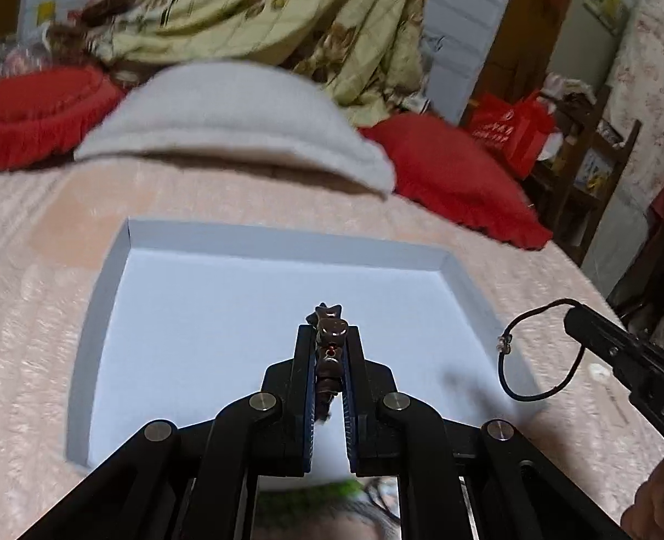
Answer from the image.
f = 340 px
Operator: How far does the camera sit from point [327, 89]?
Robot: 91.8 cm.
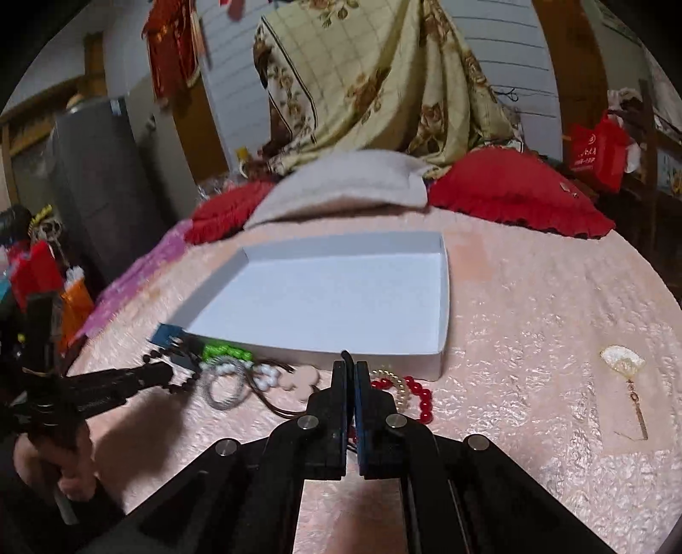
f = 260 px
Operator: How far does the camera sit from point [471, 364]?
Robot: 19.5 cm.
